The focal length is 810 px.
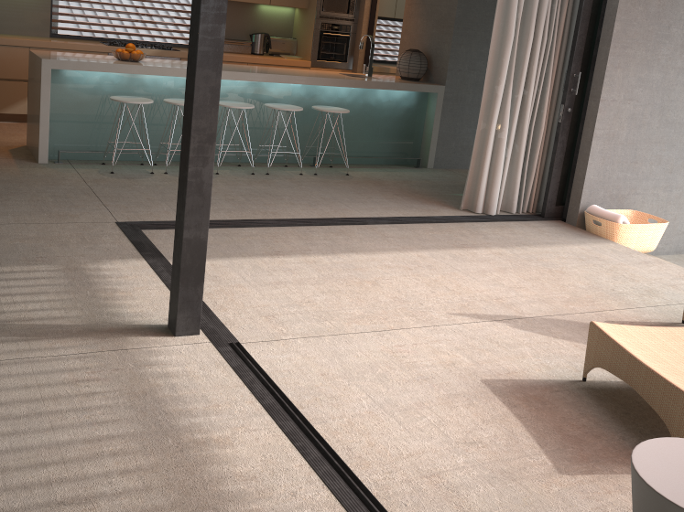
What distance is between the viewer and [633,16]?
21.6ft

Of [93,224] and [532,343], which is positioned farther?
[93,224]

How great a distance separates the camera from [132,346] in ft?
11.9

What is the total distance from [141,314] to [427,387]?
1433 millimetres

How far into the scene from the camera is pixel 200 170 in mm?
3572

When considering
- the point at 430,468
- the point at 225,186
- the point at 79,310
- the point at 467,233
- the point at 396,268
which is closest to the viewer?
the point at 430,468

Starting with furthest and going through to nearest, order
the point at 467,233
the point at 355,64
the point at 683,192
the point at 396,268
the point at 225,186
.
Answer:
the point at 355,64, the point at 683,192, the point at 225,186, the point at 467,233, the point at 396,268

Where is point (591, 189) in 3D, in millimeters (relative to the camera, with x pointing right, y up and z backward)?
(2113, 569, -6974)

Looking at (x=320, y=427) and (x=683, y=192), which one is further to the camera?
(x=683, y=192)

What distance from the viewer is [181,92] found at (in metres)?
7.39

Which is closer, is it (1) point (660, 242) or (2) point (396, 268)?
(2) point (396, 268)

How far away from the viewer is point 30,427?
9.47ft

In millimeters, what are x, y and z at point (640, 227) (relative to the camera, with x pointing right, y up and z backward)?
(2432, 242, -6743)

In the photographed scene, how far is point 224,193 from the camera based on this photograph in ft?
21.6

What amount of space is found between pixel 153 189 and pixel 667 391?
430 centimetres

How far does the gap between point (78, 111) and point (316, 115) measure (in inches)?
93.2

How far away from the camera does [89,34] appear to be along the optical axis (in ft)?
30.6

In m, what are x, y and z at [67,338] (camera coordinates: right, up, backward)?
(-1.23, -0.37, -3.61)

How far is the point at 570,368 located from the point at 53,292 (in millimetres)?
2623

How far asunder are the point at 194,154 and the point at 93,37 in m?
6.58

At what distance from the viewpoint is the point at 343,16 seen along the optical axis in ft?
32.7

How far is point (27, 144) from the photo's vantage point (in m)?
7.39

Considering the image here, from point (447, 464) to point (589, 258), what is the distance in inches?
135
